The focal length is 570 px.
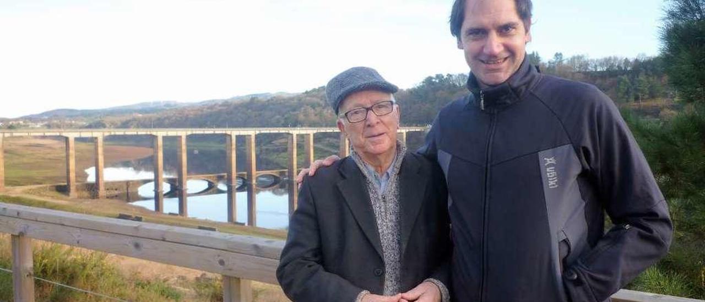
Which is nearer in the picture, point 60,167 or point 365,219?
point 365,219

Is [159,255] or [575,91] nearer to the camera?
[575,91]

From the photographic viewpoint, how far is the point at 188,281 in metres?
5.23

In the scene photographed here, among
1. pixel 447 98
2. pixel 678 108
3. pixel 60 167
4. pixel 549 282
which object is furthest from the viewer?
pixel 60 167

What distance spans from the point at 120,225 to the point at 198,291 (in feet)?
7.03

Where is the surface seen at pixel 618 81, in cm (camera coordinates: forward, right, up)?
(1557, 728, 191)

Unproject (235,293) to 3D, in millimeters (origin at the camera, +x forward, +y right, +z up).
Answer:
(2150, -442, -538)

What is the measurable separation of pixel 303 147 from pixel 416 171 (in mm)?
63651

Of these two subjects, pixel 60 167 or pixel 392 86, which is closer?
pixel 392 86

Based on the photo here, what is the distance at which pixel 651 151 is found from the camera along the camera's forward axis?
4.31m

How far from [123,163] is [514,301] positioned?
80888mm

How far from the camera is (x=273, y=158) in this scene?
210 ft

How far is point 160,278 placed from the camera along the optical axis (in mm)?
5348

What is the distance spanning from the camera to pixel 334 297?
1438 mm

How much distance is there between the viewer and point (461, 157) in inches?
56.4

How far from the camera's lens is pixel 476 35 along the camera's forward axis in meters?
1.44

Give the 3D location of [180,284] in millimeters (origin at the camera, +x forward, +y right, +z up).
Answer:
(5328, -1611, -1245)

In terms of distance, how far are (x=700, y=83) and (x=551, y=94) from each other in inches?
149

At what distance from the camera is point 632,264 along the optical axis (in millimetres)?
1256

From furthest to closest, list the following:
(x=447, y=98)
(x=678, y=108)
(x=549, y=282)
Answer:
1. (x=447, y=98)
2. (x=678, y=108)
3. (x=549, y=282)

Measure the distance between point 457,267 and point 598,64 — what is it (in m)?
32.6

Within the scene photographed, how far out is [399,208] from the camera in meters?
1.54

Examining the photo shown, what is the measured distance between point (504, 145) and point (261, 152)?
214ft
